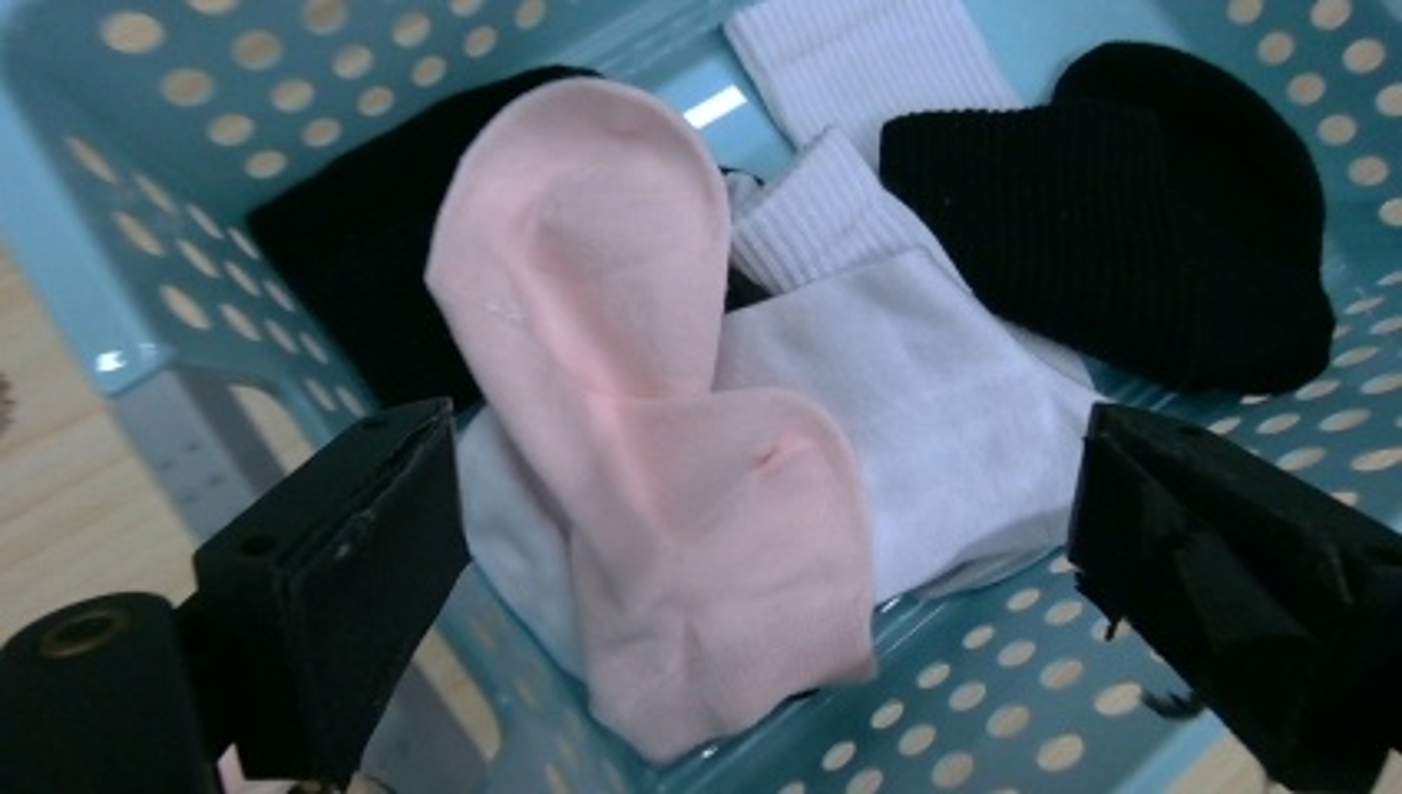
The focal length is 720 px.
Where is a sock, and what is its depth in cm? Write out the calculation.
Position in the image: (699, 481)
Edge pixels: (533, 95), (771, 705)
Apparent size = sqrt((771 - 533)^2 + (705 - 95)^2) = 655 px
True size ≈ 15.0 cm
Depth = focal length * true size / apparent size = 720 * 15.0 / 655 = 16.5 cm
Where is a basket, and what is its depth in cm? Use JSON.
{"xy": [183, 104], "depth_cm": 14.2}
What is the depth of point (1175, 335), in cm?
17.2
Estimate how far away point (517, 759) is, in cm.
12.5
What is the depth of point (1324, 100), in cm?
20.8
